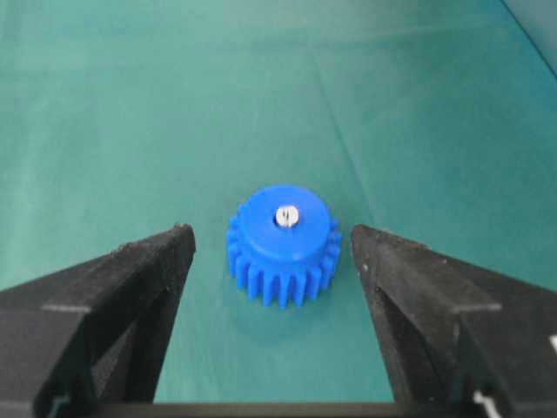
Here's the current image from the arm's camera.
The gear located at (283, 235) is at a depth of 297 mm.
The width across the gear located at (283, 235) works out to 62 mm.
